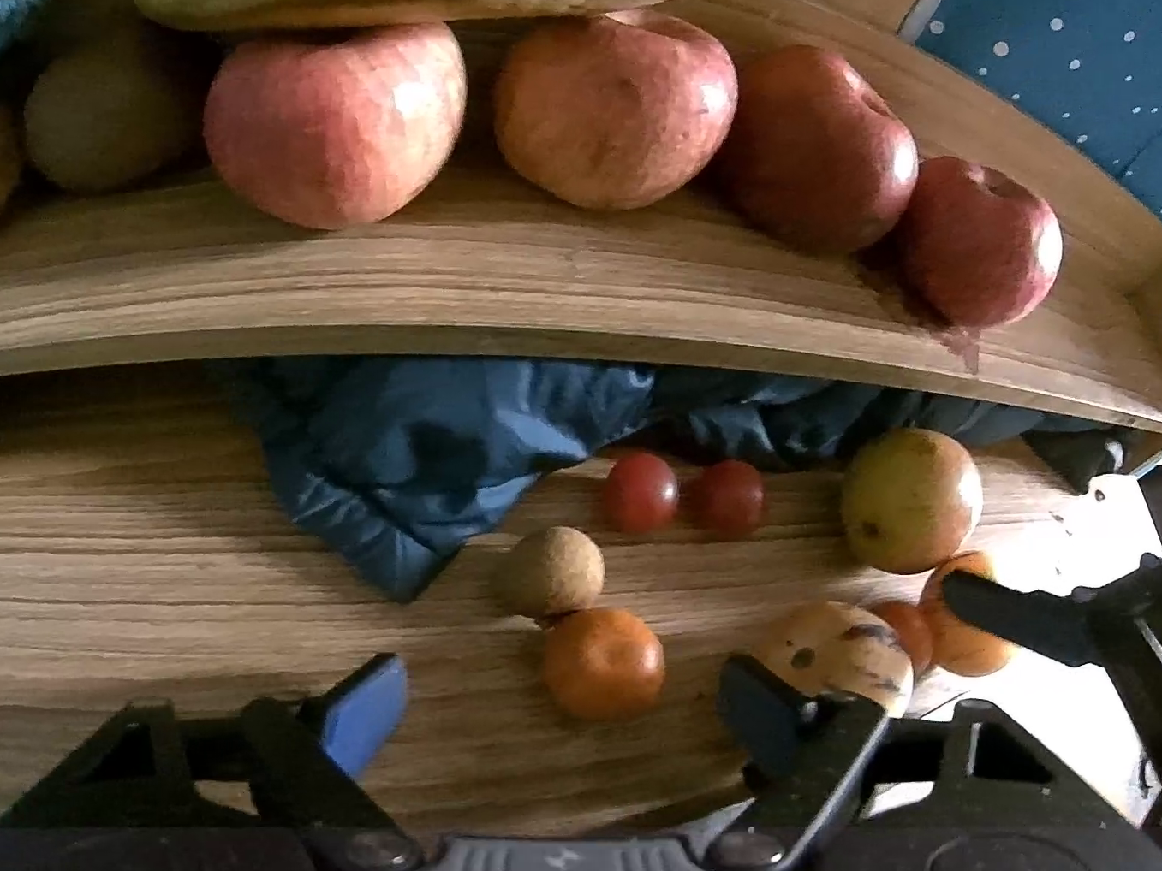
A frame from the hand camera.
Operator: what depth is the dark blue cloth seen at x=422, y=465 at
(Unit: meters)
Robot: 0.167 m.
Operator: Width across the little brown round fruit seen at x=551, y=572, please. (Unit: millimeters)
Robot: 33 mm.
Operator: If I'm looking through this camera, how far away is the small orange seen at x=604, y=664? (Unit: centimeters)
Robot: 15.9 cm.
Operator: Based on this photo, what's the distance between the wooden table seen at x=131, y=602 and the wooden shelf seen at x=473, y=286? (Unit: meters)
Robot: 0.134 m.
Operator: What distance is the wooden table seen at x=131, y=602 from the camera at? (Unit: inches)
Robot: 6.1 in.
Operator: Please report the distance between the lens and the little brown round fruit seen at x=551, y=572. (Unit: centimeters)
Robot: 16.9 cm.
